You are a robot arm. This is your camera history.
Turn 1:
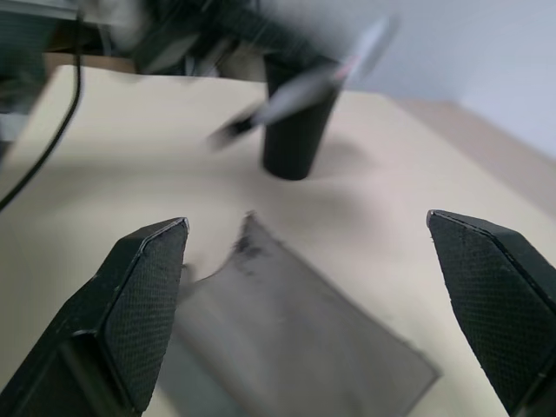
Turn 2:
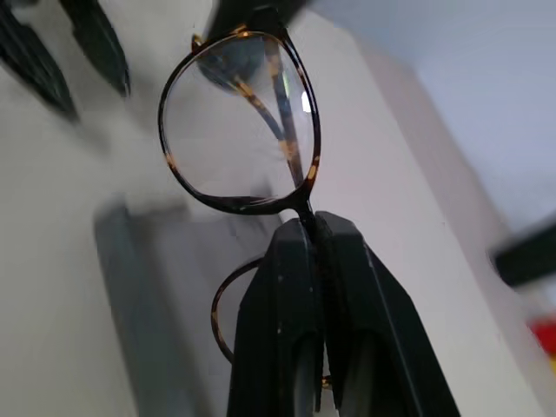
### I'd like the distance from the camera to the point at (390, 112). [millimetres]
563

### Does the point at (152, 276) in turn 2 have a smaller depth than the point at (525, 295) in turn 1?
no

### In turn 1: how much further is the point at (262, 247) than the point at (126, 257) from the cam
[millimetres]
168

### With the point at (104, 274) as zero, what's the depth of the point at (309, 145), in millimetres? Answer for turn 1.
291

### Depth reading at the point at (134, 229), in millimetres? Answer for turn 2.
202

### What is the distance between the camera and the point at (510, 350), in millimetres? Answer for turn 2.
375

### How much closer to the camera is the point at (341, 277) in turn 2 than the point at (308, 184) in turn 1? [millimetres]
307

